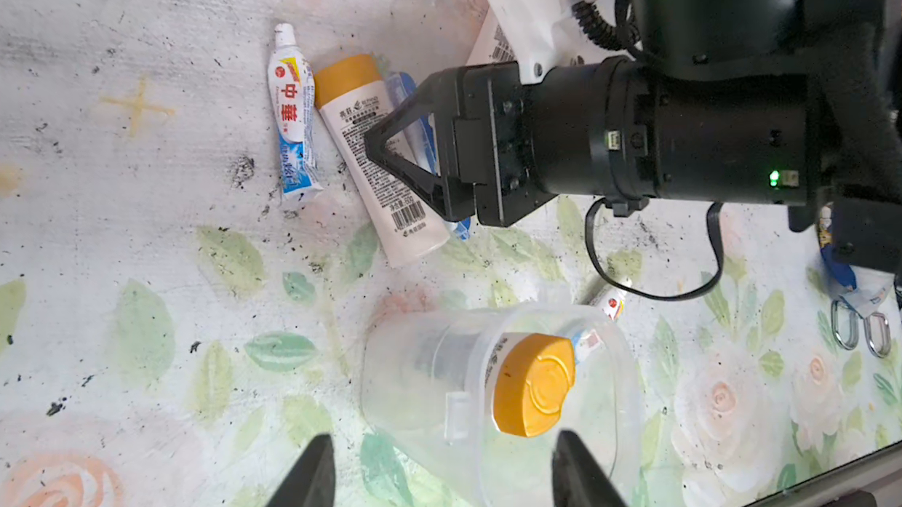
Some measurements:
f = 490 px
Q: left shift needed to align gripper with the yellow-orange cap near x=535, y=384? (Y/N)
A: N
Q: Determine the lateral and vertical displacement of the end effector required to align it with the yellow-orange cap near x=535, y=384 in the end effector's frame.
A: right: 3.4 centimeters / down: 6.4 centimeters
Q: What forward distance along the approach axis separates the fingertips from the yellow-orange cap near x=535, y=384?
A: approximately 7.7 centimeters
